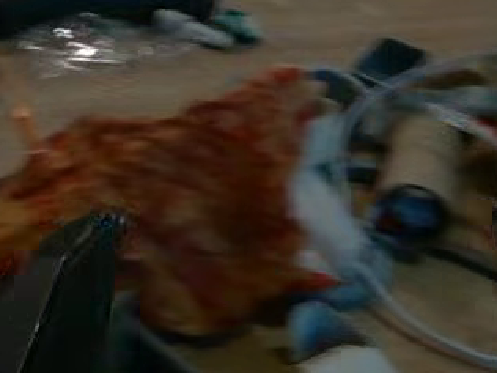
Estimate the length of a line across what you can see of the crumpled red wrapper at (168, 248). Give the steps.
Actual size: about 10.2 cm
Opposite edges: (135, 118), (190, 335)
Size in the image = sqrt((190 - 135)^2 + (335 - 118)^2) = 224 px
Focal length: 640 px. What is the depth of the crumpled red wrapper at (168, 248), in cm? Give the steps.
Distance = focal length * actual size / size in the image = 640 * 10.2 / 224 = 29.1 cm
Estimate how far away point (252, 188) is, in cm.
26.7
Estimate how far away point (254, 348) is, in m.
0.27
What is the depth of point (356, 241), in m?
0.30
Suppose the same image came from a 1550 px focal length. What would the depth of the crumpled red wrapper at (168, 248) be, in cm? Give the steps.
Distance = focal length * actual size / size in the image = 1550 * 10.2 / 224 = 70.6 cm
